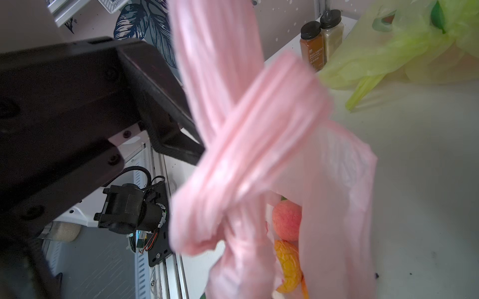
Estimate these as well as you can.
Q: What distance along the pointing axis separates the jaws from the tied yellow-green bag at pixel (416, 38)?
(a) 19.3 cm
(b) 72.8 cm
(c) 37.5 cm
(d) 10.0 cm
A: a
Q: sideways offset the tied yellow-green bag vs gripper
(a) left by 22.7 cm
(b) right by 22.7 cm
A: b
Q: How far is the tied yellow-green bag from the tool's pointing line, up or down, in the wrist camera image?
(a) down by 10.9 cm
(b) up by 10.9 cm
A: b
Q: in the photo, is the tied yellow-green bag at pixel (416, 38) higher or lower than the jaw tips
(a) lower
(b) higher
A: b
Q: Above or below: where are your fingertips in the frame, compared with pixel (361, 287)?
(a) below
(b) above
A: b
